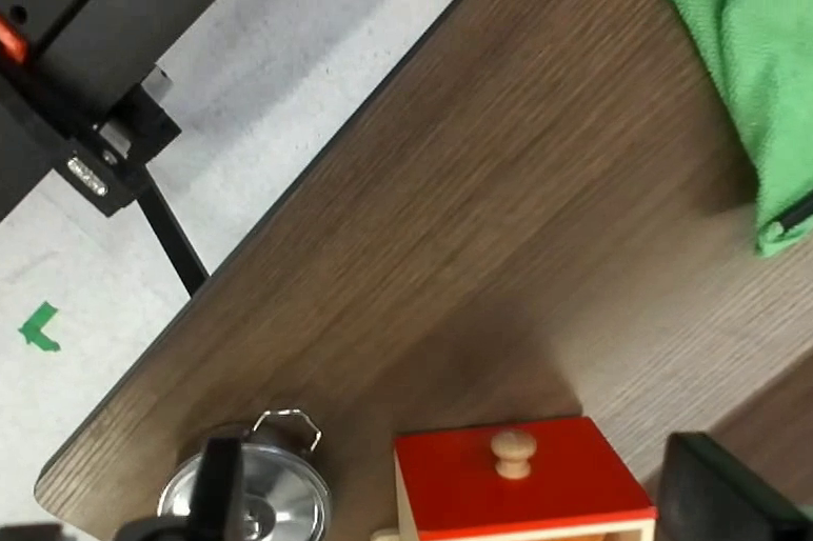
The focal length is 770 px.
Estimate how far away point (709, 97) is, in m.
0.370
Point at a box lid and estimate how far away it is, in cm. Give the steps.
Position in the image: (580, 489)
Opposite edges: (406, 489), (626, 466)
Apparent span = sqrt((626 - 406)^2 + (489 - 466)^2) = 221 px
Actual span ≈ 11.8 cm
Distance from the camera = focal length * actual span / apparent span = 770 * 11.8 / 221 = 41.1 cm
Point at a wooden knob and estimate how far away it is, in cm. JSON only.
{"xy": [515, 444], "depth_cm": 41.9}
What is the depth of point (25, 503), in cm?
141.7
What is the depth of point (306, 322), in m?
0.421
